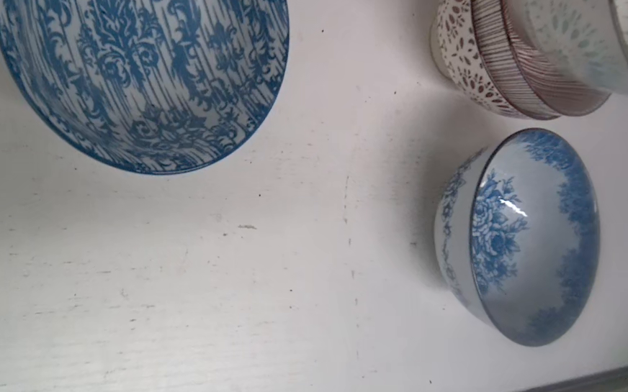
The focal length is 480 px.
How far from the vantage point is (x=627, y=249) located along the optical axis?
0.470m

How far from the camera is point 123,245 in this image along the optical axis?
224 millimetres

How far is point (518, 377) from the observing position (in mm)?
391

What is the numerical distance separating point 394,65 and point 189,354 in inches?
8.17

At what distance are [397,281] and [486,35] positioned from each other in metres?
0.144

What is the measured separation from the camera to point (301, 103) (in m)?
0.282

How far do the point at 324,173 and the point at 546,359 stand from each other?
0.243m

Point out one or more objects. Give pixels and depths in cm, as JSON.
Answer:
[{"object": "white lattice bowl", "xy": [461, 39], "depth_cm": 28.2}]

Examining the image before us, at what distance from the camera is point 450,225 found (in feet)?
0.958

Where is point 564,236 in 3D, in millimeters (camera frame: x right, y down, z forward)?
(157, 24, 350)

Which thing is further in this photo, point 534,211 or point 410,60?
point 534,211

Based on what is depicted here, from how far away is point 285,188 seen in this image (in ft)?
0.907

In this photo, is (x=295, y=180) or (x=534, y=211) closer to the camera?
(x=295, y=180)

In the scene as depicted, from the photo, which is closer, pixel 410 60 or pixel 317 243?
pixel 317 243

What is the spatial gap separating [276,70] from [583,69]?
0.142 metres

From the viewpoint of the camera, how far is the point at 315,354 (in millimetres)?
288

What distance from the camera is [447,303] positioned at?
13.77 inches

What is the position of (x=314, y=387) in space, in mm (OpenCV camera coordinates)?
(-3, 104, 288)
